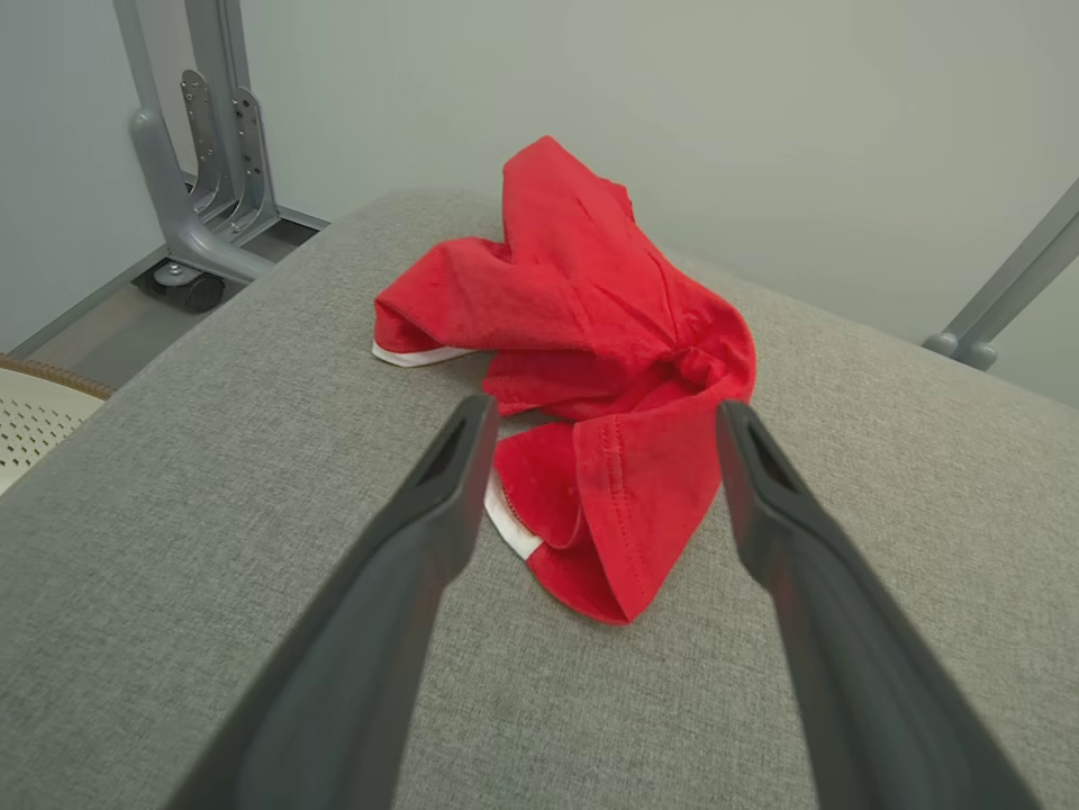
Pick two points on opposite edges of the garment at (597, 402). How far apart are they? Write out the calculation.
Physical span ≈ 15.9 cm
Endpoints: (449, 240), (703, 518)
Apparent span = √((703 - 449)² + (518 - 240)²) = 377 px
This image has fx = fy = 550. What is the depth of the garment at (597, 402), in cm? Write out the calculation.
Distance from the camera = focal length × physical span / apparent span = 550 × 15.9 / 377 = 23.2 cm
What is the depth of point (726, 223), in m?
0.626
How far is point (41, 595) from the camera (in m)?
0.172
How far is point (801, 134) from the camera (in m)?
0.551
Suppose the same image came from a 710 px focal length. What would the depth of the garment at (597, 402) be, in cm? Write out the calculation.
Distance from the camera = focal length × physical span / apparent span = 710 × 15.9 / 377 = 29.9 cm
